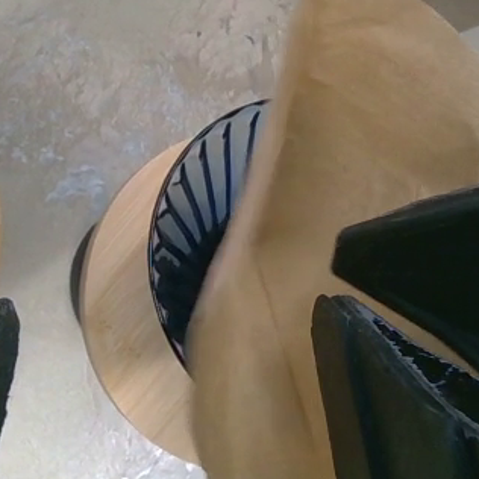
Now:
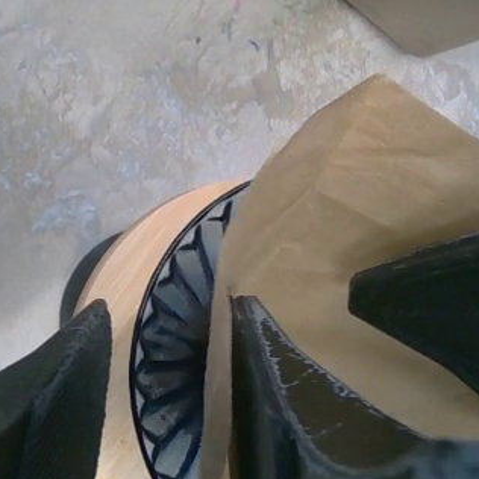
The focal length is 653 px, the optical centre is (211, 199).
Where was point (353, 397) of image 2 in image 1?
on the gripper
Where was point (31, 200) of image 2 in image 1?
[45, 173]
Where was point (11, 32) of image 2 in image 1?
[30, 22]
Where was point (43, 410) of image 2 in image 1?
on the gripper
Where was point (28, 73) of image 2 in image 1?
[44, 59]
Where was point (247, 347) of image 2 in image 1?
on the gripper
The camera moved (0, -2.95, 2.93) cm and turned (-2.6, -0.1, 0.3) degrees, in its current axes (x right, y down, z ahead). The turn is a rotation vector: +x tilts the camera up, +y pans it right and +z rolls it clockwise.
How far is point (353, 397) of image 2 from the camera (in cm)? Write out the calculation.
In image 1: it moves with the camera, so can't triangulate
Depth by eye ~ 8.8 cm
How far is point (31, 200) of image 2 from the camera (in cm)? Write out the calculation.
In image 1: (45, 173)
Lens distortion: small
Without the rotation = (45, 173) rotated by (2.6, 0.1, -0.3) degrees = (46, 144)
Disparity in y = 144 - 200 = -56 px
Pixels from centre = 144 - 199 = -55 px
Depth = (focal length * move down - pixels from centre * move ahead) / disparity = (653 * (-2.95) - (-55) * 2.93) / (-56) = (-1926.35 - (-161.15)) / (-56) = -1765.2 / (-56) = 31.5 cm
